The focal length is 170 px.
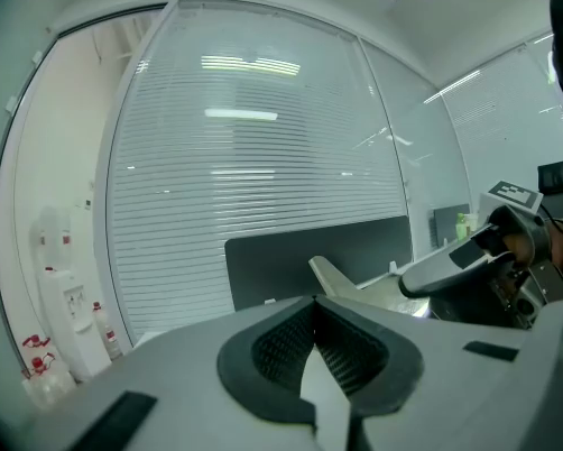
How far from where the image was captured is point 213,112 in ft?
1.665

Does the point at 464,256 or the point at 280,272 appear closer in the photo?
the point at 464,256

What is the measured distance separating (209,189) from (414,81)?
1.844 meters

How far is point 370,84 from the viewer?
72.5cm

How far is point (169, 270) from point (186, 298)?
0.094 metres

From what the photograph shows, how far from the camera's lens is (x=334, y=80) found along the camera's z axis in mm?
659

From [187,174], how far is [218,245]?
0.233 m

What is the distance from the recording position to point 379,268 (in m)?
0.619

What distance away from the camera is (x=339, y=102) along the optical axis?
65.4 centimetres

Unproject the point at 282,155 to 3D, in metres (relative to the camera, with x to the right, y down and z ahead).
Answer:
(-0.002, -0.249, 0.572)

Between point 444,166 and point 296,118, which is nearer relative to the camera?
point 296,118

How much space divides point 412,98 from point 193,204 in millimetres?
1582

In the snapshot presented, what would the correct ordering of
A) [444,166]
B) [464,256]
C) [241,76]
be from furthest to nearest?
[444,166] > [241,76] > [464,256]

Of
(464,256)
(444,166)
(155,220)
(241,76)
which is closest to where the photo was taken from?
(464,256)

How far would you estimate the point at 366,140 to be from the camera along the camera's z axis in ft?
2.242

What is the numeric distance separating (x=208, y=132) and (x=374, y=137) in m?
0.746

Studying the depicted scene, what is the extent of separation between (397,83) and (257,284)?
1541 mm

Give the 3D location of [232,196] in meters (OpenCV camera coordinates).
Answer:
(-0.153, -0.087, 0.520)

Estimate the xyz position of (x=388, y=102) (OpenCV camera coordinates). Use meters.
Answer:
(0.631, -0.755, 0.747)

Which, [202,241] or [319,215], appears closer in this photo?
[202,241]

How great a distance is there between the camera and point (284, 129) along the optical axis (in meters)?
0.578

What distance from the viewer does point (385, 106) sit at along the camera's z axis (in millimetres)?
734

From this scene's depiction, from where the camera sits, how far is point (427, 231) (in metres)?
0.774
